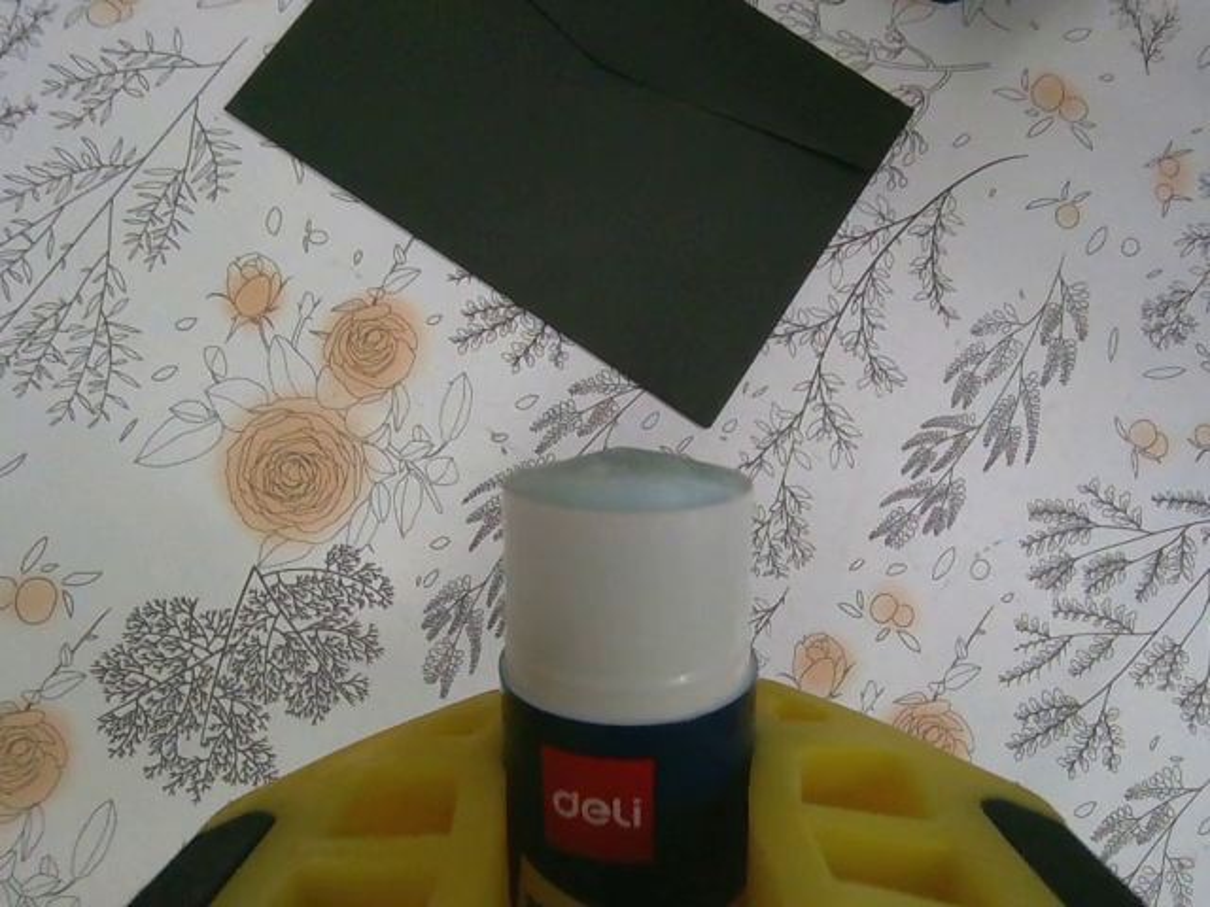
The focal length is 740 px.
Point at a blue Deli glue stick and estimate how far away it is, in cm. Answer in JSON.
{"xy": [628, 666], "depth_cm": 6.1}
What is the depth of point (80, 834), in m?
0.196
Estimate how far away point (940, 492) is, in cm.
22.2
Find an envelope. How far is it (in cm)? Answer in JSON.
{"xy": [645, 169], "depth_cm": 22.6}
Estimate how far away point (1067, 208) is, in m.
0.235
